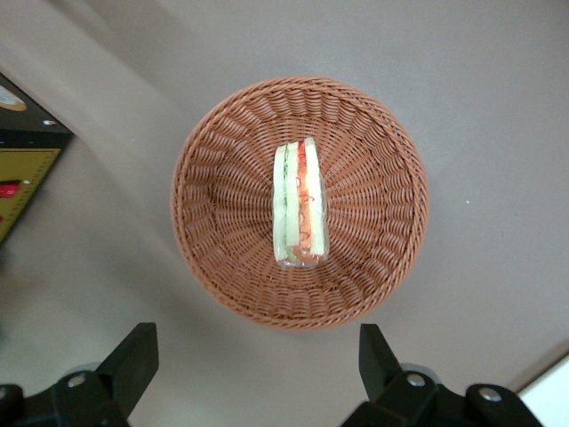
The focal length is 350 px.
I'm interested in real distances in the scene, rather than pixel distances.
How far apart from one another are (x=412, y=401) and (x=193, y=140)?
0.353 meters

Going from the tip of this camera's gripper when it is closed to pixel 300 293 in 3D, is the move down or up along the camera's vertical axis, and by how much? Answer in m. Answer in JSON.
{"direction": "down", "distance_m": 0.045}

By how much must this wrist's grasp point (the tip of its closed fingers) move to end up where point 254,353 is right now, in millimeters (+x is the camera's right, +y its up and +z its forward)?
(-34, -141, 327)

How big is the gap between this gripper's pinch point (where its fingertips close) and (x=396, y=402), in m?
0.082

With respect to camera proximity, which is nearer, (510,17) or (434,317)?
(510,17)

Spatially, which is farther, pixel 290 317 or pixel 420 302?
pixel 420 302

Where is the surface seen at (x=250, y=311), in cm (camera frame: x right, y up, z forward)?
(-4.5, -11.4, 41.9)

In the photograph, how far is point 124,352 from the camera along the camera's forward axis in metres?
0.120

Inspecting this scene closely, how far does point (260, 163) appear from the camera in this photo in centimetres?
42.3

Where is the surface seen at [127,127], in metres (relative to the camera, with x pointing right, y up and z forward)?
(-0.206, 0.117, 0.443)

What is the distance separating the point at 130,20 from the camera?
41.7 cm

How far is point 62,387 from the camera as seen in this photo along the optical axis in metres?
0.100

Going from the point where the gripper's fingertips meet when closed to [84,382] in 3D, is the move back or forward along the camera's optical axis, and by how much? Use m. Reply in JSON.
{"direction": "back", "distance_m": 0.060}

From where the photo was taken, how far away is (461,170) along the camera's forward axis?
41.8 cm

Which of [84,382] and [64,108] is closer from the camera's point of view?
[84,382]

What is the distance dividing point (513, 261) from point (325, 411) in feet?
1.078

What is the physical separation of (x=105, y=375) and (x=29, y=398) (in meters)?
0.020

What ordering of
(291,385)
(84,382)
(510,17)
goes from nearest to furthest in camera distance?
1. (84,382)
2. (510,17)
3. (291,385)

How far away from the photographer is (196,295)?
1.578 feet

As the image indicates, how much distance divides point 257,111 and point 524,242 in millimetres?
365

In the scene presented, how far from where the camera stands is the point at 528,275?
17.14 inches

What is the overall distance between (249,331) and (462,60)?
435 mm

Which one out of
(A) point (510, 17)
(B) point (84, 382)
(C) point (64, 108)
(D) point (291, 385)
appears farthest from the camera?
(D) point (291, 385)

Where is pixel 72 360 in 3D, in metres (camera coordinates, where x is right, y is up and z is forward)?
(-0.325, -0.216, 0.519)

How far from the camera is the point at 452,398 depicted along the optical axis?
102 mm

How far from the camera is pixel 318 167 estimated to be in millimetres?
367

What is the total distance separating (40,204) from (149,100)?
0.216 m
